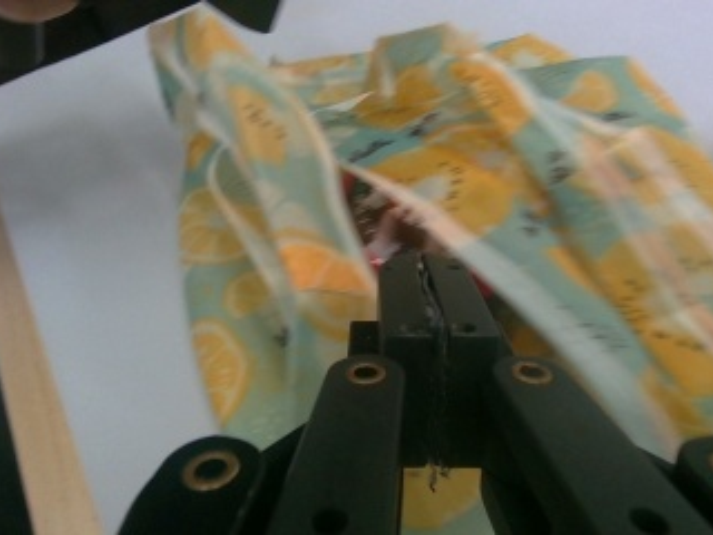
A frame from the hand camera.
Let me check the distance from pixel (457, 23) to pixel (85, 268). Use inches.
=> 11.3 inches
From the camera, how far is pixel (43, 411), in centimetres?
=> 22.2 centimetres
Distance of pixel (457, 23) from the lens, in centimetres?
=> 33.8 centimetres
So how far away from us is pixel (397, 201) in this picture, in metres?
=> 0.142 metres
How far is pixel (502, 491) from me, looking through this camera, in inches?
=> 2.7 inches
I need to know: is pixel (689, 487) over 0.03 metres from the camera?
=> yes
